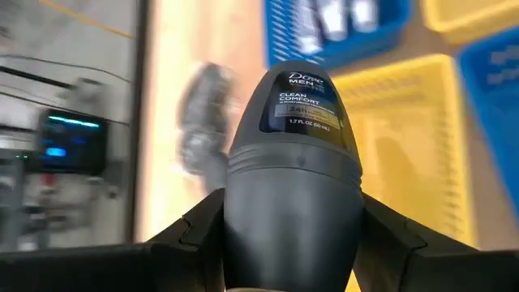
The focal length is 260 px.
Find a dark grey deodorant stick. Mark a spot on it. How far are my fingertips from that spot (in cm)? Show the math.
Where the fingertips would meet: at (285, 194), depth: about 11.0 cm
Dark grey deodorant stick: at (293, 154), depth: about 7.4 cm
Ahead = object depth - fingertip depth = 7.4 - 11.0 = -3.6 cm
Right of the fingertips: about -0.1 cm
Down from the fingertips: about -1.7 cm
Total distance = sqrt(ahead^2 + right^2 + down^2) = sqrt((-3.6)^2 + (-0.1)^2 + (-1.7)^2) = 4.0 cm
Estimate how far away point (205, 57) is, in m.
0.371
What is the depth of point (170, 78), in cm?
41.2
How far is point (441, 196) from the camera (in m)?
0.192
